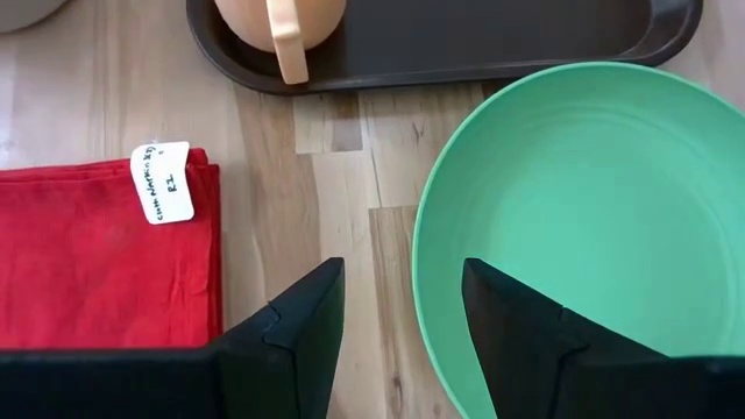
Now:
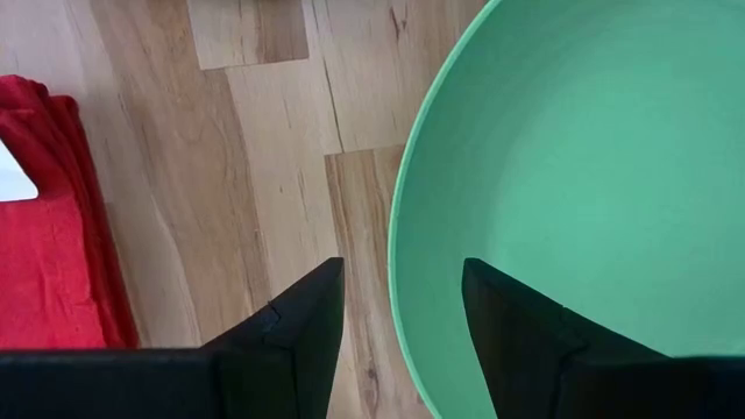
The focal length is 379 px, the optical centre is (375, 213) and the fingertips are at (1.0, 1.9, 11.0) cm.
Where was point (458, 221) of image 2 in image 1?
[460, 256]
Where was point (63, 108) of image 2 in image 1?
[214, 171]
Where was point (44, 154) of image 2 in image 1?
[203, 192]
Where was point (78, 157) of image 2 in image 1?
[216, 199]
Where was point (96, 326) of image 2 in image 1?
[204, 312]
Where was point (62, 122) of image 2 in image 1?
[212, 178]
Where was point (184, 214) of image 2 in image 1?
[271, 243]
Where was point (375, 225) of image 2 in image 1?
[401, 259]
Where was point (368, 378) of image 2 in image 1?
[393, 386]
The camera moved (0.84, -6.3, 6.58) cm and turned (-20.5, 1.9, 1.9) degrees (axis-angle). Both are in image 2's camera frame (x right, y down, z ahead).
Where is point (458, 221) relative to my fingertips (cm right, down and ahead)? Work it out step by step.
Match in image 1: (460, 256)
Lens distortion: small
With the camera's turn undone = (460, 256) rotated by (20.5, -1.9, -1.9) degrees = (448, 116)
Shift in y = 116 − 221 = -105 px
Pixels from centre = 116 − 213 = -97 px
Depth = (focal length × move down − pixels from centre × move ahead) ÷ shift = (379 × (-6.3) − (-97) × 6.58) ÷ (-105) = (-2387.7 − (-638.26)) ÷ (-105) = -1749.44 ÷ (-105) = 16.7 cm
Right of the camera = (x − centre x) × depth ÷ focal length = (458 − 375) × 16.7 ÷ 379 = 3.7 cm
Down from the camera = (y − centre y) × depth ÷ focal length = (221 − 213) × 16.7 ÷ 379 = 0.4 cm
Offset = (right, down, depth) − fingertips = (3.7, 0.4, 16.7) − (1.0, 1.9, 11.0) = (2.7, -1.5, 5.7) cm
Between the fingers? no
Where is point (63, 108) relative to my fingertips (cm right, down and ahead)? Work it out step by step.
Match in image 1: (214, 171)
Lens distortion: small
With the camera's turn undone = (214, 171) rotated by (20.5, -1.9, -1.9) degrees = (176, 26)
Shift in x = 176 − 63 = 113 px
Pixels from centre = 176 − 375 = -199 px
Depth = (focal length × move right − pixels from centre × move ahead) ÷ shift = (379 × 0.84 − (-199) × 6.58) ÷ 113 = (318.36 − (-1309.42)) ÷ 113 = 1627.78 ÷ 113 = 14.4 cm
Right of the camera = (x − centre x) × depth ÷ focal length = (63 − 375) × 14.4 ÷ 379 = -11.9 cm
Down from the camera = (y − centre y) × depth ÷ focal length = (108 − 213) × 14.4 ÷ 379 = -4.0 cm
Offset = (right, down, depth) − fingertips = (-11.9, -4.0, 14.4) − (1.0, 1.9, 11.0) = (-12.9, -5.9, 3.4) cm
Between the fingers? no
